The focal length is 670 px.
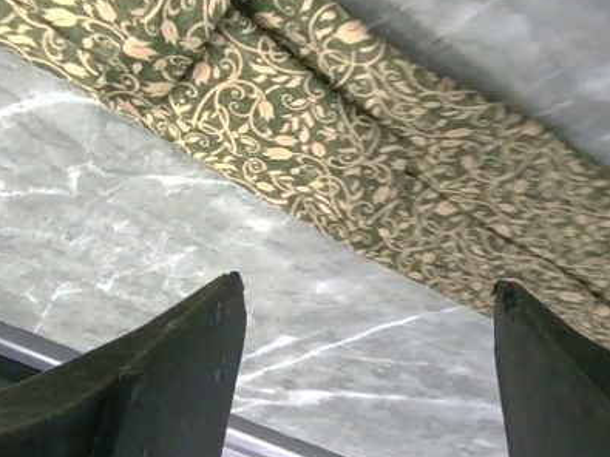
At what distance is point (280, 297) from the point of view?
0.24 metres

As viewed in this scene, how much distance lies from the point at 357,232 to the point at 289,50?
0.06 meters

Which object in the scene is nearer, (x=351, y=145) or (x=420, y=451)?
(x=351, y=145)

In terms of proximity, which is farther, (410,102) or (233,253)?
(233,253)

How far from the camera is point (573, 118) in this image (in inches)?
6.90

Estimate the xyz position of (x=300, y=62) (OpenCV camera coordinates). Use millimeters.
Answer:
(-1, -40, 163)

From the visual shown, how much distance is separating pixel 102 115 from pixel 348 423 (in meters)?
0.19

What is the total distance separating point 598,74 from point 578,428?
0.12 metres

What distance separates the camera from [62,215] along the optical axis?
8.79 inches

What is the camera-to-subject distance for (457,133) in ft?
0.58

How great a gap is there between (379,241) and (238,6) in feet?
0.28

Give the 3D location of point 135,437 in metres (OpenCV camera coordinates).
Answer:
(-0.022, 0.027, 0.092)

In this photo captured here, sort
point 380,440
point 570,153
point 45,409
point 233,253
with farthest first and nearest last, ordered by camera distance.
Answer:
point 380,440
point 233,253
point 570,153
point 45,409

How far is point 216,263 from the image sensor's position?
23.4cm

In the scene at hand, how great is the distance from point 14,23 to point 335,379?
0.598ft

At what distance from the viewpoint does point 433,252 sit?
8.35 inches

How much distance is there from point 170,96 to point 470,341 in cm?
15.2

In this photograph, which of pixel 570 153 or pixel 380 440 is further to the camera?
pixel 380 440

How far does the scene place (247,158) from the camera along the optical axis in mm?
182

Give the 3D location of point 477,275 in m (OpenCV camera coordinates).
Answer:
(0.058, 0.016, 0.220)

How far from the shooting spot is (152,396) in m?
0.10

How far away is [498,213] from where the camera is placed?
0.20 metres

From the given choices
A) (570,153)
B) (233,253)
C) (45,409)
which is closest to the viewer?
(45,409)
